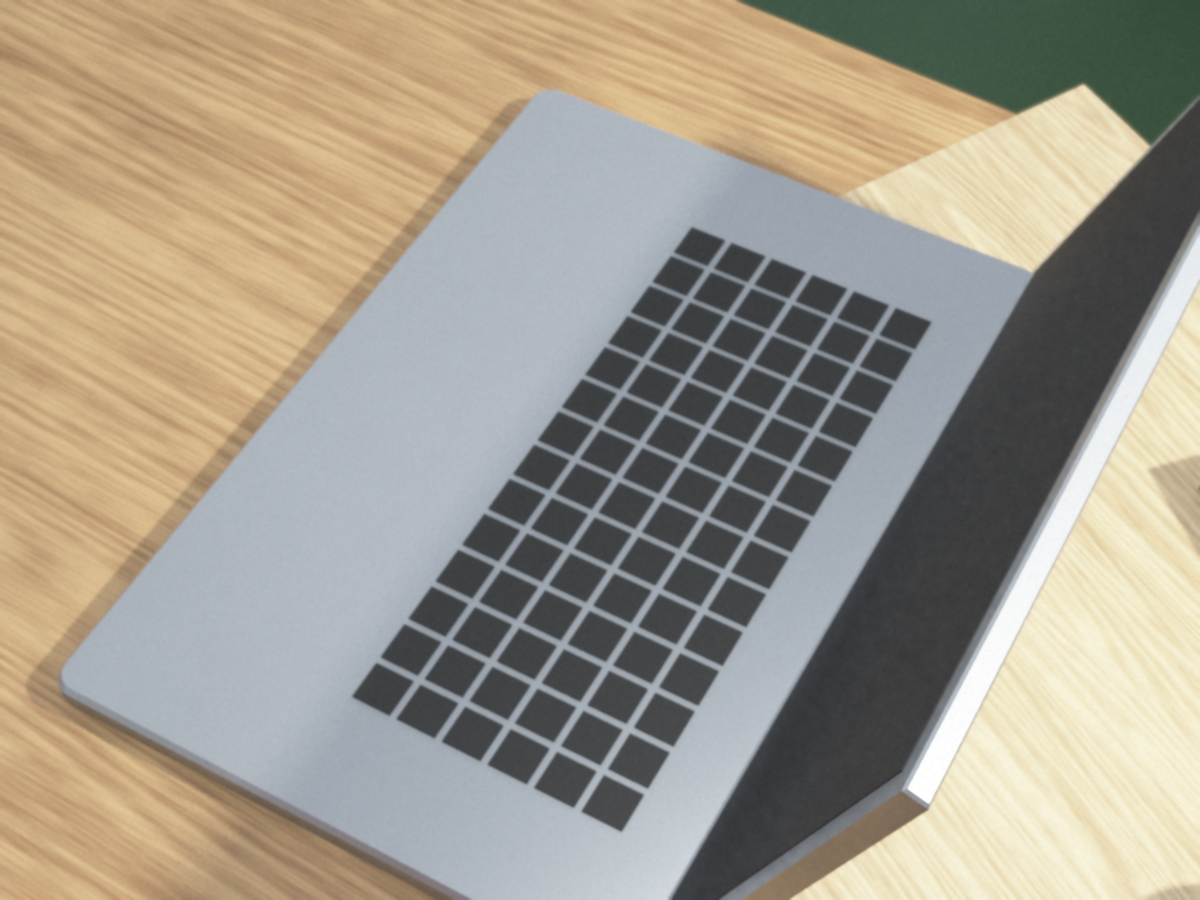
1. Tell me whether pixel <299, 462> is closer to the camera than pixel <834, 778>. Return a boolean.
false
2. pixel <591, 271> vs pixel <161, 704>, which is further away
pixel <591, 271>
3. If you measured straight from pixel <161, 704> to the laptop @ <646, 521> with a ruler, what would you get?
about 7.6 inches
